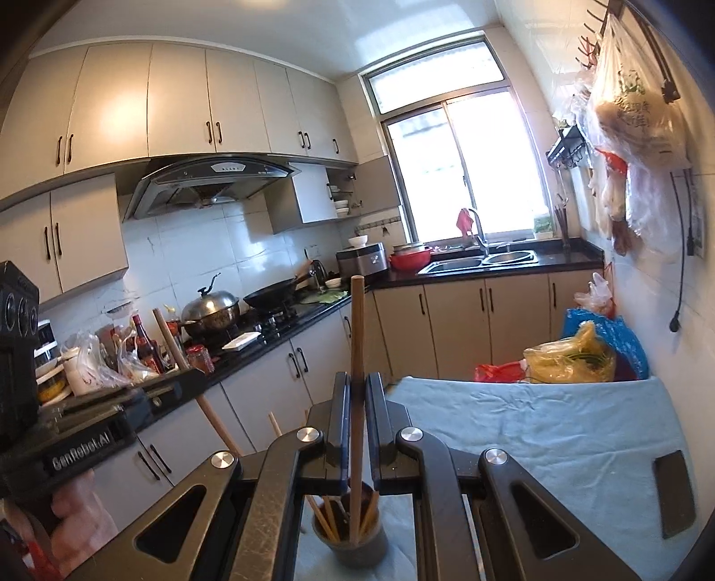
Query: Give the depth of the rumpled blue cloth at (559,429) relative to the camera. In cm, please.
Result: ~35.4 cm
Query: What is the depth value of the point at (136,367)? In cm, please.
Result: ~70.3 cm
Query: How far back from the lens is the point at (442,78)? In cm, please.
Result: ~166.3 cm
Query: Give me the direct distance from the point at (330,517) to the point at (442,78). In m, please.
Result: ~2.559 m
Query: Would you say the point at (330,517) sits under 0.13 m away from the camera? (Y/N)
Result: N
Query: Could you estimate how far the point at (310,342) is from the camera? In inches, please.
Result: ~50.8 in
